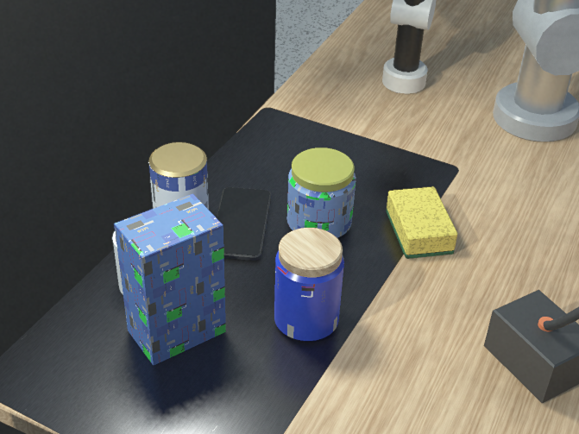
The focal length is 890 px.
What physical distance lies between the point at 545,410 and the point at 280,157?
1.798 feet

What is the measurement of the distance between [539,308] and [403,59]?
0.577 metres

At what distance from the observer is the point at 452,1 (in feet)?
5.731

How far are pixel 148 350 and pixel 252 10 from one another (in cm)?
125.9

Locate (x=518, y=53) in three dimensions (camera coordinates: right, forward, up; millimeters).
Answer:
(407, 1591, 290)

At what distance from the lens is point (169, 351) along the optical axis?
1.009 metres

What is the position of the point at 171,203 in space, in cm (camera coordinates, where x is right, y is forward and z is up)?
(-13.0, 97.0, 1.5)

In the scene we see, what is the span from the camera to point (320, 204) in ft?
3.724

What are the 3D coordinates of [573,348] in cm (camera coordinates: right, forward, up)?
(30.7, 96.3, -14.2)

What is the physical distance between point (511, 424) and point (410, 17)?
27.23 inches

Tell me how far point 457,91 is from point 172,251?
28.95 inches

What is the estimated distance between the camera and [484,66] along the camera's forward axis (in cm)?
155.2

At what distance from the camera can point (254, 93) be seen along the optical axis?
2.244 meters

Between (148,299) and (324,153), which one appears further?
(324,153)

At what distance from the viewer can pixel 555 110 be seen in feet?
4.512

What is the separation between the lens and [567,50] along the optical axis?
1.286 metres

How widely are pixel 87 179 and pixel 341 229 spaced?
26.03 inches

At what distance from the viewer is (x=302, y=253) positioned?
0.986 meters

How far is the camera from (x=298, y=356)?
102.4 centimetres
